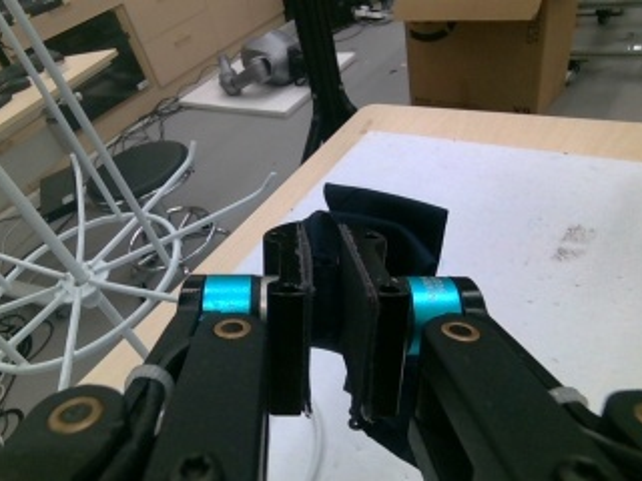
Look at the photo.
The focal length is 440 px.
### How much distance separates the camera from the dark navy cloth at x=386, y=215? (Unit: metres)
0.15

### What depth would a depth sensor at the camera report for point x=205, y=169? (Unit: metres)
2.05

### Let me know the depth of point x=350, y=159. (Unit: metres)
0.61

